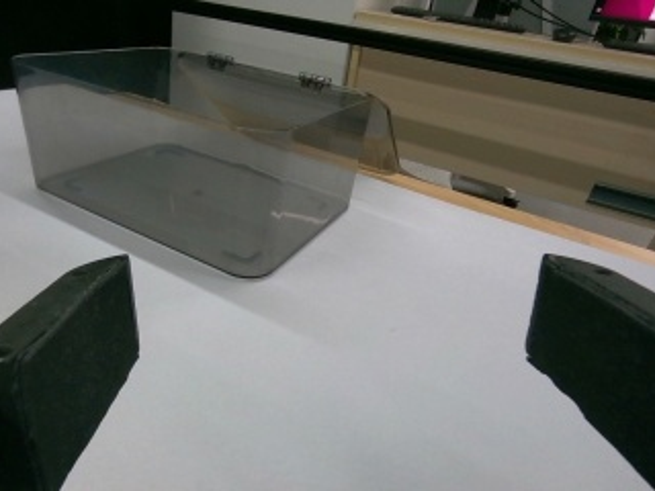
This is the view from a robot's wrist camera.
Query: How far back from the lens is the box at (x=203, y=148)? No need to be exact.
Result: Depth: 26 cm.
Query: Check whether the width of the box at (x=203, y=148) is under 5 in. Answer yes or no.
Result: no
